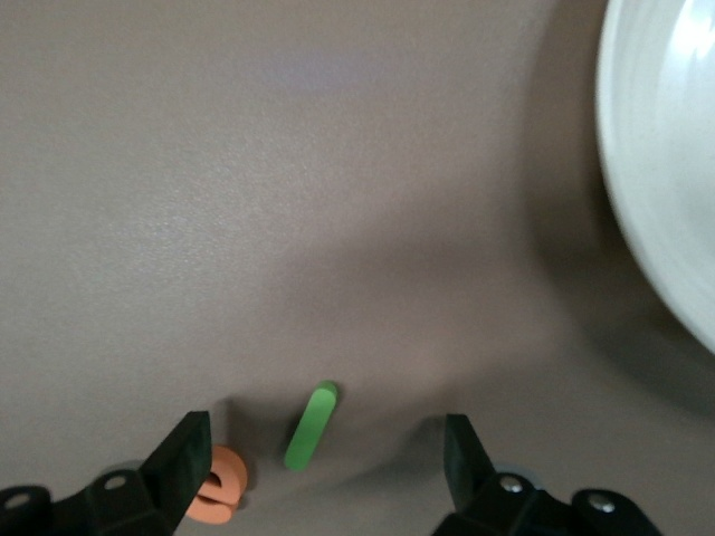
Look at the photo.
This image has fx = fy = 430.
Horizontal and vertical move so the jaws point at the plate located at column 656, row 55?
Options: 10.2 cm to the right and 12.9 cm down | 10.2 cm to the right and 12.9 cm up | 10.2 cm to the left and 12.9 cm up | 10.2 cm to the left and 12.9 cm down
10.2 cm to the right and 12.9 cm up
